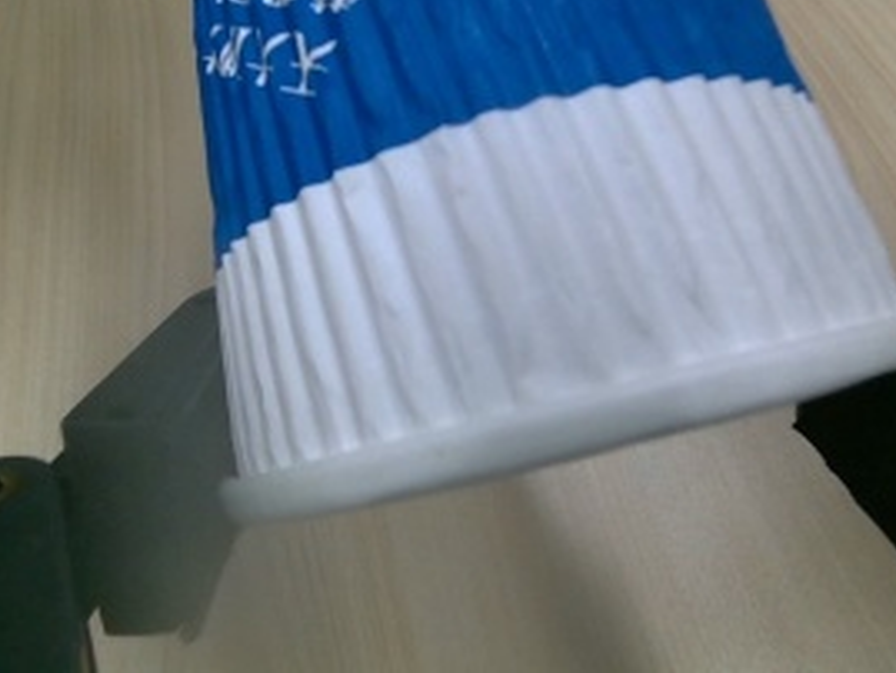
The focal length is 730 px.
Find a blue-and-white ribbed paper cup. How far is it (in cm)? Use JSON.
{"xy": [551, 261], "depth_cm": 5.3}
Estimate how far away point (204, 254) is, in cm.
20.5
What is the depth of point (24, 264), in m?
0.21
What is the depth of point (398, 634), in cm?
15.1
